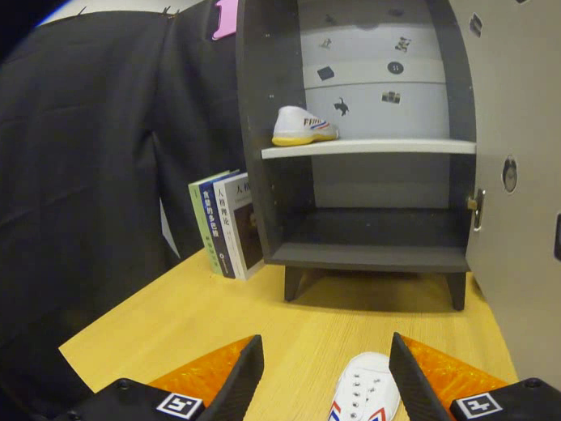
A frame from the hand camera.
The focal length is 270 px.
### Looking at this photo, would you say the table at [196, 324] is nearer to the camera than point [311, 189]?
Yes.

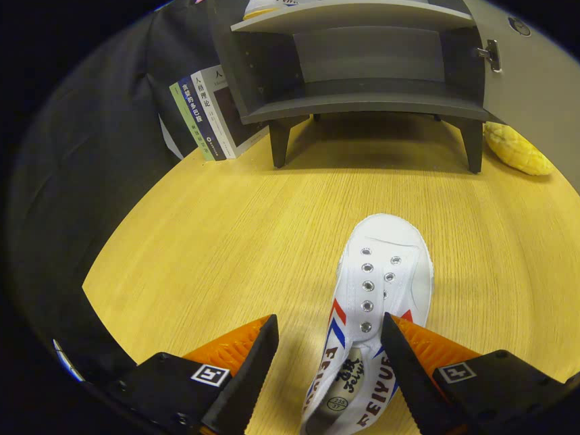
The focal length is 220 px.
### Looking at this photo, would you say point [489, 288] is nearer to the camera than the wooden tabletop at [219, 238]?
Yes.

